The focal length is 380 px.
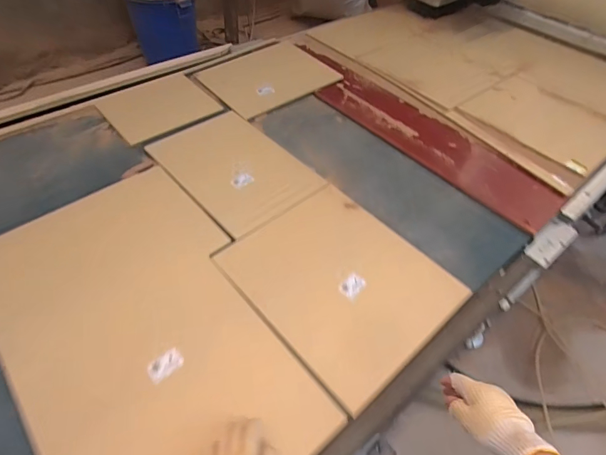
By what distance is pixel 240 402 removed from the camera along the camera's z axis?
30.02 inches

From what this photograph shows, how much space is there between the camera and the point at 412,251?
0.936m

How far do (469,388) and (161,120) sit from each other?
1.121 metres

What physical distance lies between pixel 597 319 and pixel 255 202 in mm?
1631

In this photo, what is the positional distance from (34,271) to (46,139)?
51.6 centimetres

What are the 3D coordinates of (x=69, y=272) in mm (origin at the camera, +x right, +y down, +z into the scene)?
(-463, 89, 764)

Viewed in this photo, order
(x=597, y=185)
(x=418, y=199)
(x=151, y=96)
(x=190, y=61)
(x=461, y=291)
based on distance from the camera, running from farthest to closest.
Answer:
(x=190, y=61)
(x=151, y=96)
(x=597, y=185)
(x=418, y=199)
(x=461, y=291)

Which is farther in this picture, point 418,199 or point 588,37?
point 588,37

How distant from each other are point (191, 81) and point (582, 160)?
1.296 m

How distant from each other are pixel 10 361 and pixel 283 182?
0.702m

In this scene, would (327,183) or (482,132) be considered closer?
(327,183)

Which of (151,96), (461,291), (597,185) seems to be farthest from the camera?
(151,96)

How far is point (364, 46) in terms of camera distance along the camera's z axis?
4.885ft

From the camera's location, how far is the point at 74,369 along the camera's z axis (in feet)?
2.169

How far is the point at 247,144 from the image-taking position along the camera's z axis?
3.806 ft

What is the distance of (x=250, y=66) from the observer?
145.4cm

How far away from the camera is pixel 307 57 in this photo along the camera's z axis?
4.823 feet

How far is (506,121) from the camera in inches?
51.26

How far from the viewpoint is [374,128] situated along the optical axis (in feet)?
4.127

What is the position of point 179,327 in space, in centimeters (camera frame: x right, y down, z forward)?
(-24.7, 20.0, 77.3)

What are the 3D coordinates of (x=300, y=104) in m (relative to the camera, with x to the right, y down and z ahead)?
(-0.008, -0.423, 1.322)

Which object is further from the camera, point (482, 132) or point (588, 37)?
point (588, 37)

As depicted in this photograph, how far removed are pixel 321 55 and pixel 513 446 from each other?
1420 mm
